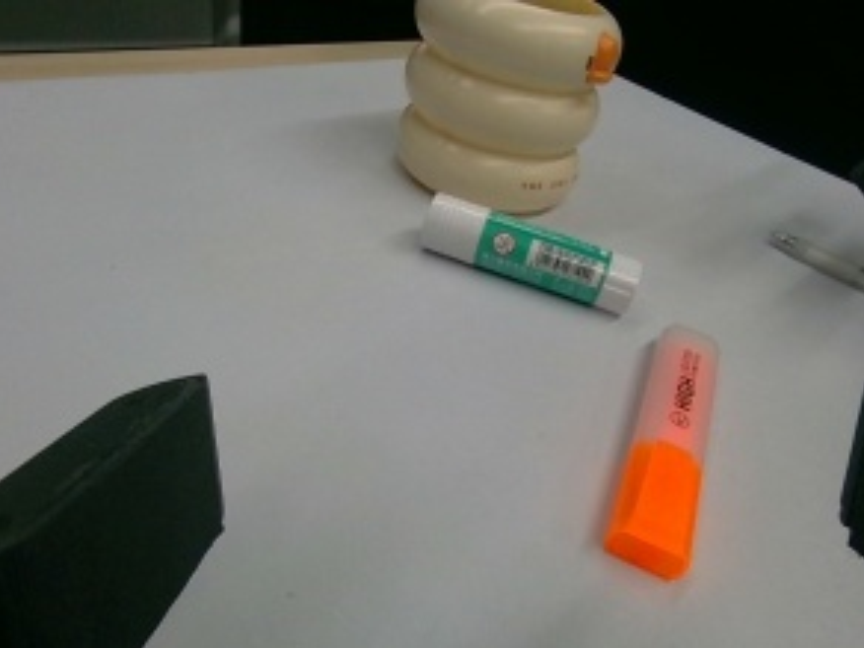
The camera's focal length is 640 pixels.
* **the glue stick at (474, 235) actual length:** 3.9 inches
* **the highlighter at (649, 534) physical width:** 0.9 inches
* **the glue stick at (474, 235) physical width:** 1.0 inches
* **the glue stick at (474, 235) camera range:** 11.1 inches
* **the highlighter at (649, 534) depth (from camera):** 7.3 inches
